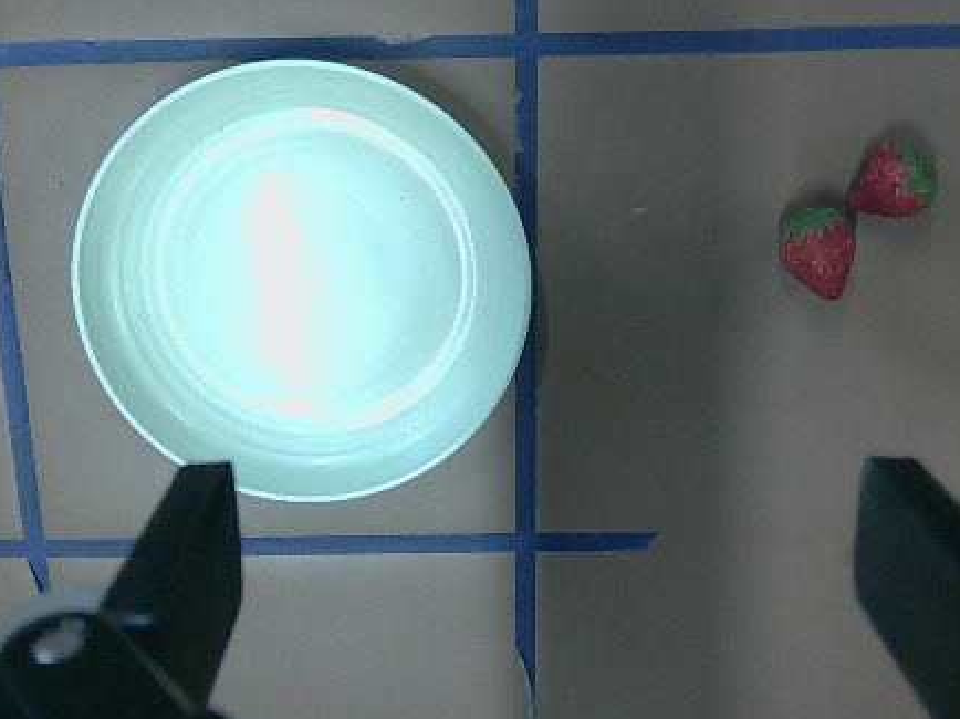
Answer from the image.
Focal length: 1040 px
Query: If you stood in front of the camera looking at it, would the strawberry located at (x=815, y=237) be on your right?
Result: no
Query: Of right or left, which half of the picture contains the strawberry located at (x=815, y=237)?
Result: right
